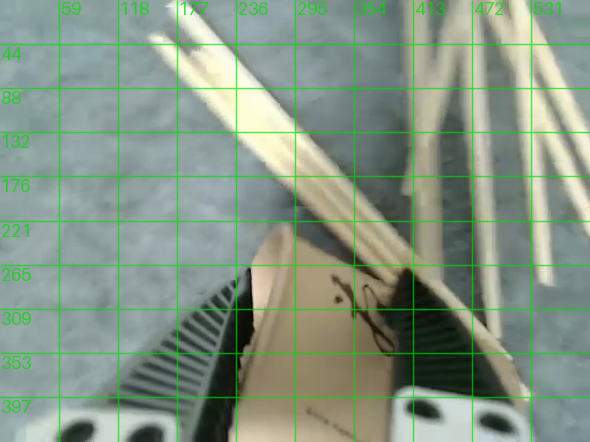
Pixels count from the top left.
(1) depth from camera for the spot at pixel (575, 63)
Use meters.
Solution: 0.164
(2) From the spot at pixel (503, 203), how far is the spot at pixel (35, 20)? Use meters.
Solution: 0.197
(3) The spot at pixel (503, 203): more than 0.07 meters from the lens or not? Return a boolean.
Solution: true
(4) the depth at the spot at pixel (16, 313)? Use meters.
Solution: 0.167
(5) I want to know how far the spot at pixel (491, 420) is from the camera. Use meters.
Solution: 0.072
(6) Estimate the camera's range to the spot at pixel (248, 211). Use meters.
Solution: 0.165
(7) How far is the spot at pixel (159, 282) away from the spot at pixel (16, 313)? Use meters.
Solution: 0.059
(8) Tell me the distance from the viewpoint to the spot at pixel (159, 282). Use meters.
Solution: 0.166
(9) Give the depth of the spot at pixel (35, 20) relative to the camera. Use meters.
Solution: 0.160
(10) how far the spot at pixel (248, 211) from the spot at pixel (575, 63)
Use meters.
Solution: 0.142
